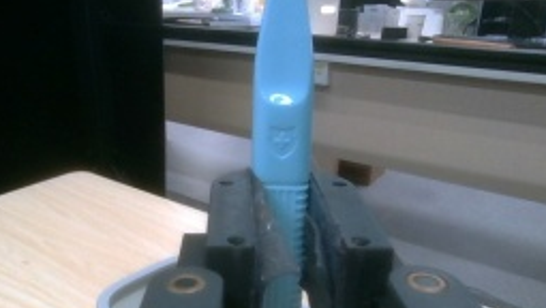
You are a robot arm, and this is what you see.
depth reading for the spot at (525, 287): 1.73 m
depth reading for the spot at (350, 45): 1.30 m
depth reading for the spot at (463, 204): 2.41 m
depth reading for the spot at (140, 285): 0.25 m
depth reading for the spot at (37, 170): 1.30 m
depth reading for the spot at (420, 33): 1.77 m
